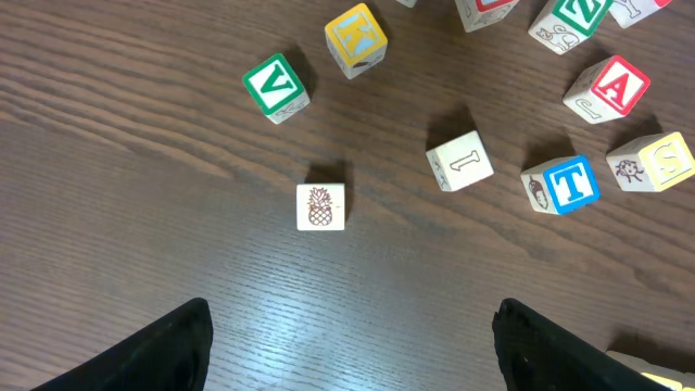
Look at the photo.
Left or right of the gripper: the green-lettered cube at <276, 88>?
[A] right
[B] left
B
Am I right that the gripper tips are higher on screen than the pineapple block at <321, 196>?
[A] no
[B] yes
A
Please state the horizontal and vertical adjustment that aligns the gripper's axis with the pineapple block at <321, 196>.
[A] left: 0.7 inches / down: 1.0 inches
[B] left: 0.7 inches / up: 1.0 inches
A
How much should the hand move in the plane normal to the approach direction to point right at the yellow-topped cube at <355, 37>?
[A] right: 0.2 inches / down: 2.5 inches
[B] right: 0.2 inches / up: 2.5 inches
B
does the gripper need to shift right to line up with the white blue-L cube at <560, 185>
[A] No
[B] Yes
B
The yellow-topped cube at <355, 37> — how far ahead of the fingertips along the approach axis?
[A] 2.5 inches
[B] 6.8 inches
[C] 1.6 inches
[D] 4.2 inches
B
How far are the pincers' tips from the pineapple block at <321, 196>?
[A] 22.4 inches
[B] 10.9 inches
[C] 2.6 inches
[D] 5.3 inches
D
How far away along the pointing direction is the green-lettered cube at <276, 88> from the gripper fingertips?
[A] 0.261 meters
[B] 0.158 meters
B
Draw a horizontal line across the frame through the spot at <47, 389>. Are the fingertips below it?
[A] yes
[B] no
B
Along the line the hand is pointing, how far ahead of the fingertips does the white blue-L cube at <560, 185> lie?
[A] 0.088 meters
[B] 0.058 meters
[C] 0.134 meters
C
